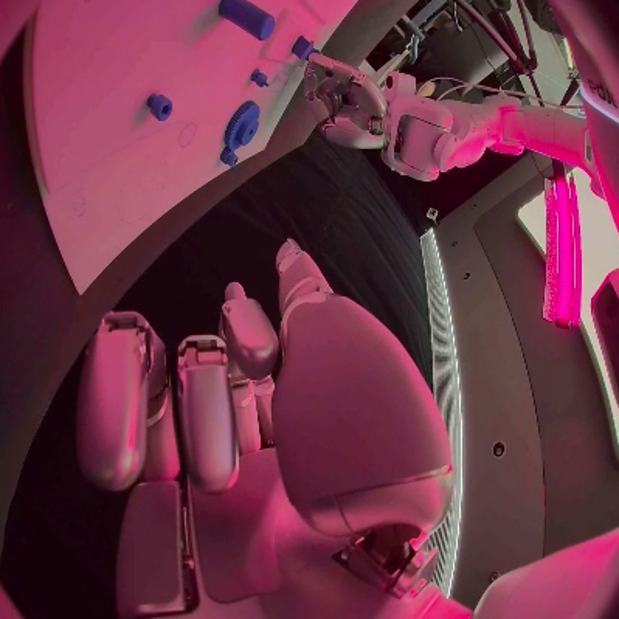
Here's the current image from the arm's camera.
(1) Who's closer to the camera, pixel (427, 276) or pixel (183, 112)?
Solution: pixel (183, 112)
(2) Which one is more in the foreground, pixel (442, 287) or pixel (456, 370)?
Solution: pixel (456, 370)
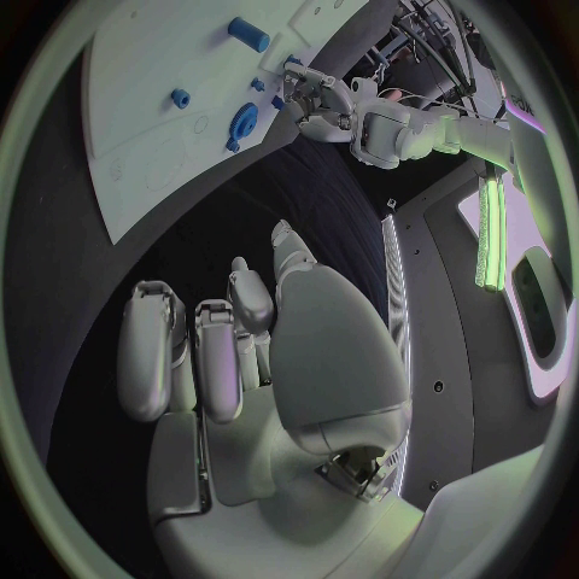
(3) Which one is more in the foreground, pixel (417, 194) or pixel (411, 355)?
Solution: pixel (411, 355)
